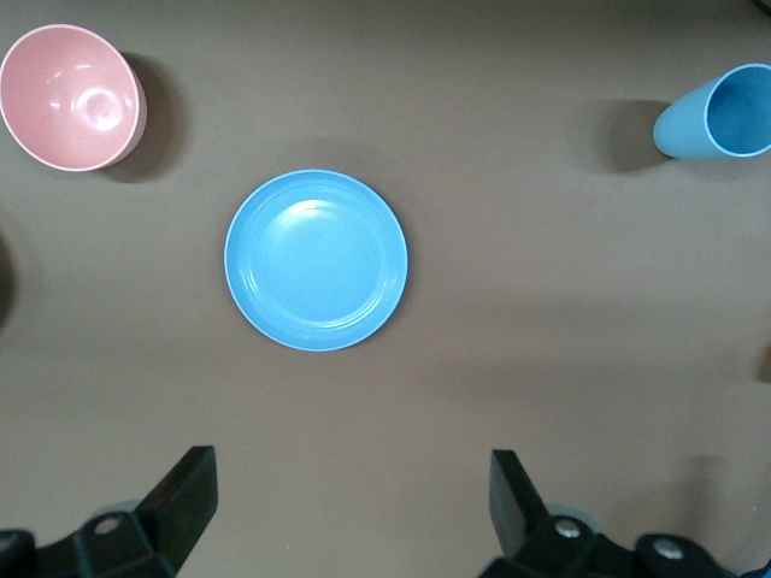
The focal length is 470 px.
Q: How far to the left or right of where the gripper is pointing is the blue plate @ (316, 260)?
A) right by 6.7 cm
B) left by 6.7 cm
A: B
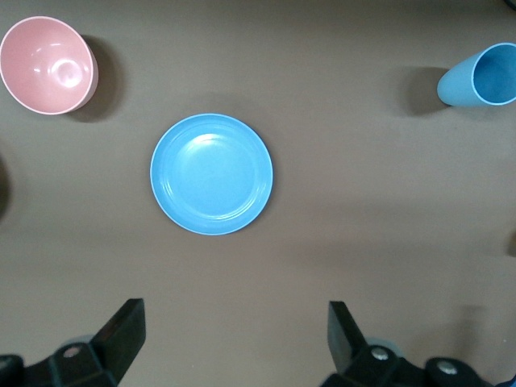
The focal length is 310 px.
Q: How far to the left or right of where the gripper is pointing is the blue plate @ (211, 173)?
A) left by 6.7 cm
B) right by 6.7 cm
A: A
